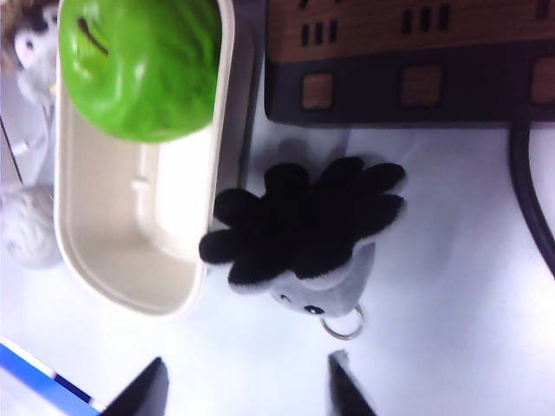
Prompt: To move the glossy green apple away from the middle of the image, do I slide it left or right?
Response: left

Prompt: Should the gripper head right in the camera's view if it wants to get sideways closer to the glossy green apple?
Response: no

